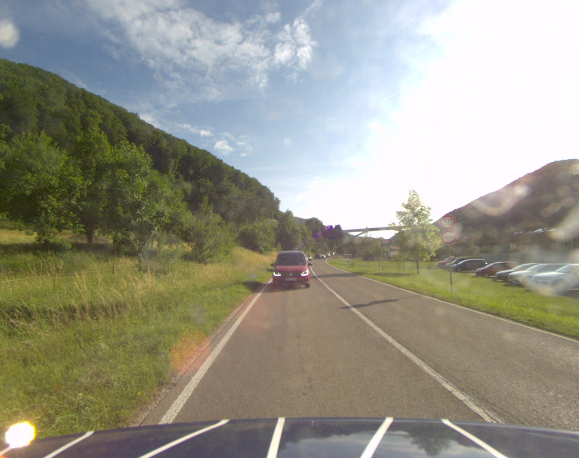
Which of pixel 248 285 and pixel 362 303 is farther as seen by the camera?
pixel 248 285

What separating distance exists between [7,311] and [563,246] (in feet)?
198

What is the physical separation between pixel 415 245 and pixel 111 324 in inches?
1067

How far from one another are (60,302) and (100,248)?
14.7m

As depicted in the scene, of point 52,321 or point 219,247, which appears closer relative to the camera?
point 52,321

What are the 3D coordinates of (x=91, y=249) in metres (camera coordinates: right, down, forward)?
(-12.65, 1.34, 19.99)

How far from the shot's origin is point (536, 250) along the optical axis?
5359cm

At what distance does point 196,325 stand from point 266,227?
1954 inches

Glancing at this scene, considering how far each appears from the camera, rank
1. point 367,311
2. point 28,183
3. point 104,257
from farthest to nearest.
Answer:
point 104,257
point 28,183
point 367,311

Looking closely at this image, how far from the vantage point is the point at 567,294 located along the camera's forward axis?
19.6m

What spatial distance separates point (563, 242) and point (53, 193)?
59.6 m

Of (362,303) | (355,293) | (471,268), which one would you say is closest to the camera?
(362,303)

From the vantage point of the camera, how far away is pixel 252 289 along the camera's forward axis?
14.4 m

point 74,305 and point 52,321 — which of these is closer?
point 52,321

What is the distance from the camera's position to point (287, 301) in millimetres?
11523

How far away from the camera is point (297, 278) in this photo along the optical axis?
1469 centimetres

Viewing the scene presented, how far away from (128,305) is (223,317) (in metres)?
2.50

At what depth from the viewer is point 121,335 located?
640cm

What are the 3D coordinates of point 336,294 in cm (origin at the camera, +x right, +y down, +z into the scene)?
(193, 272, 1300)

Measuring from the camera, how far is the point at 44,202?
1620 cm

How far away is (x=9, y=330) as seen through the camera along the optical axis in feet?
22.4

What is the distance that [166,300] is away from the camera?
8.95 metres

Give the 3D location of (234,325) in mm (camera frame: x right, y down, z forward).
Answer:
(-1345, 2359, 7536)
